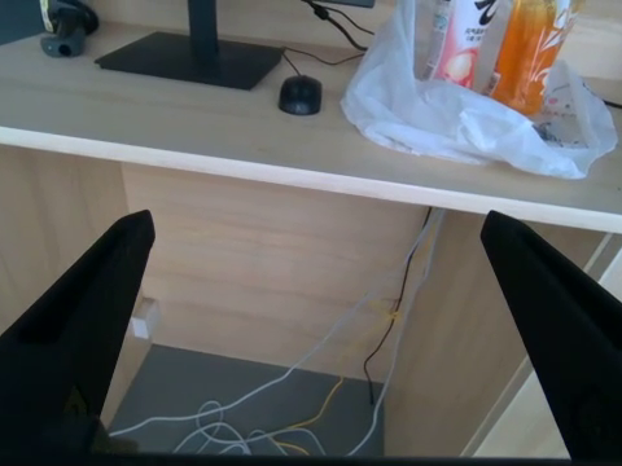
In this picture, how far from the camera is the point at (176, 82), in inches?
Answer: About 22.4 inches.
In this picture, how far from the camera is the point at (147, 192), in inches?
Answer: About 39.7 inches.
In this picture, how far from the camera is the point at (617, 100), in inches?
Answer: About 27.6 inches.
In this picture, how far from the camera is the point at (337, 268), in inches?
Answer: About 43.2 inches.
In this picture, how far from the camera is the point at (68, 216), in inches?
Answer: About 31.9 inches.
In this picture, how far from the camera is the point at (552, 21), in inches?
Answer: About 19.0 inches.
